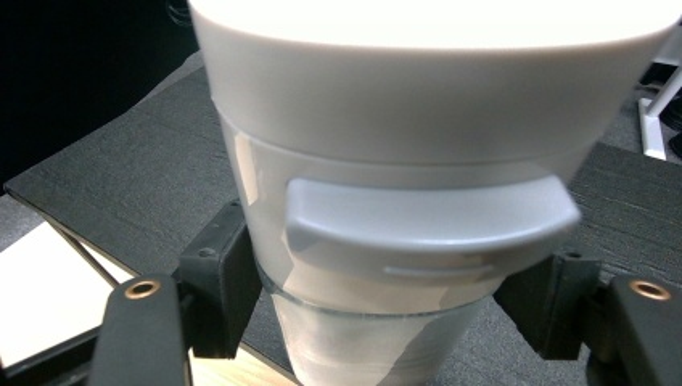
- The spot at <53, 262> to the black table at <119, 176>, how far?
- 8.8 inches.
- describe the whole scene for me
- a white container with a see-through lower part fills the middle of the view, with a dark gripper finger on either side of it. behind it is a dark, textured surface, with a pale wood-like area at the lower left. the upper left corner is very dark, and part of a white stand or leg shows at the right edge.
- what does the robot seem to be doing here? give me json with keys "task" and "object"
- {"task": "gripping or picking up an object", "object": "container with a clear lower part"}
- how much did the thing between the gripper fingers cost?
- can't tell from the photo
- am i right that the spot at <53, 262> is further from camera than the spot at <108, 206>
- Yes.
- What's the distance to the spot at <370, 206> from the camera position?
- 2.0 inches.
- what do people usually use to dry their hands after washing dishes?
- a kitchen towel
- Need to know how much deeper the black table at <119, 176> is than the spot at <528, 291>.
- 7.6 inches.
